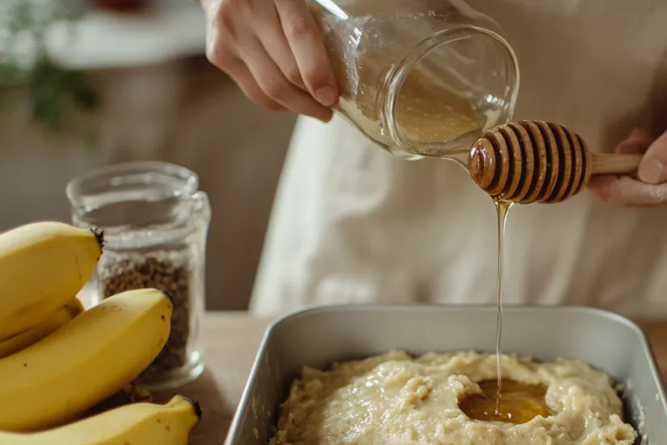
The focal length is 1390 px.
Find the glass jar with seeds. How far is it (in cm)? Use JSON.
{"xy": [152, 249], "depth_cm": 80.7}
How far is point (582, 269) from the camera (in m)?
0.938
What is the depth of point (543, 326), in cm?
83.4
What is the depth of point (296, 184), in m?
0.984
